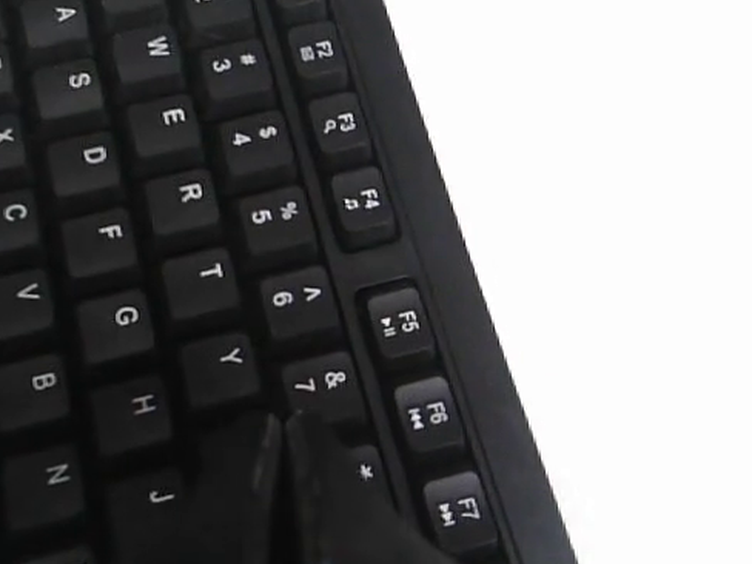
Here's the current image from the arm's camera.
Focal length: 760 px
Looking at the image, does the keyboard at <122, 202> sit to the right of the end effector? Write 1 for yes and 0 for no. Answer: 0
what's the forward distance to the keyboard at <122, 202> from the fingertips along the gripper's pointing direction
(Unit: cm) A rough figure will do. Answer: Approx. 6 centimetres
